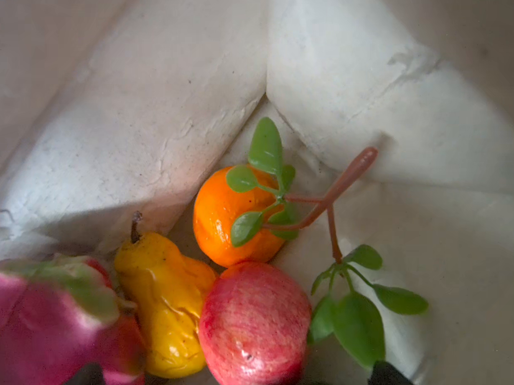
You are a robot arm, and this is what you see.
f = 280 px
1. Would turning the camera right swing it away from or toward the yellow pear?
1. away from
2. toward
1
2. Seen from the camera, is the motion left or right when the hand shifts sideways from where the yellow pear is to where the red apple is?
1. right
2. left
1
